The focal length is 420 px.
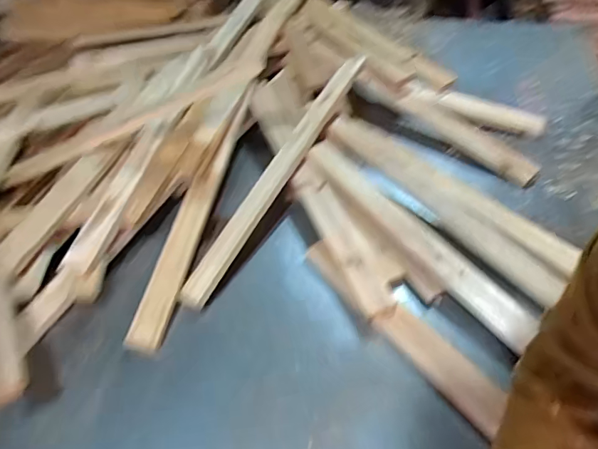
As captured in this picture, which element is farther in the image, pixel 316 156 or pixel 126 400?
pixel 316 156

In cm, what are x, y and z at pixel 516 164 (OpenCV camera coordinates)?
(35.5, -9.7, 69.3)

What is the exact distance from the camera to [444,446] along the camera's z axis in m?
0.426

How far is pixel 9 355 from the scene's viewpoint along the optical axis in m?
0.474

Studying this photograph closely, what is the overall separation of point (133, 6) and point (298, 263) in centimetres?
90.0

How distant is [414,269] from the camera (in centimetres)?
55.0

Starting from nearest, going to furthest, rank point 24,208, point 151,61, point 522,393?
point 522,393 → point 24,208 → point 151,61

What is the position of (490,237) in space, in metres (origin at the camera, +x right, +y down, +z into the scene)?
(0.261, 0.018, 0.579)

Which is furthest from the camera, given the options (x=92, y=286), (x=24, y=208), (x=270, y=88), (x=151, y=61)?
(x=151, y=61)

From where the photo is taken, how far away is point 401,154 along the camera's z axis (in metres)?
0.664

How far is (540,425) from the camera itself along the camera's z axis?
0.273 m

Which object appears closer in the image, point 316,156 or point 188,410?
point 188,410

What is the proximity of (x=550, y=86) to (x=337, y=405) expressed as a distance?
2.512 ft

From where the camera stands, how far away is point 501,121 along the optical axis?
0.774 meters

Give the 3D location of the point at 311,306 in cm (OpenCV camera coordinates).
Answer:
(1.6, 10.6, 55.2)

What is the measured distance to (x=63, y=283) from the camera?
1.788 ft

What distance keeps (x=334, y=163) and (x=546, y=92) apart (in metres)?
0.497

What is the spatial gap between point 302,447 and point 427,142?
1.735 feet

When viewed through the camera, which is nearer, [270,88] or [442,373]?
[442,373]

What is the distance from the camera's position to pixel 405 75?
0.809 m

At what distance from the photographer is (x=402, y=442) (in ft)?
1.423

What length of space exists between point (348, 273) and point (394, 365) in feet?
0.420

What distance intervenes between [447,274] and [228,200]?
41.3cm
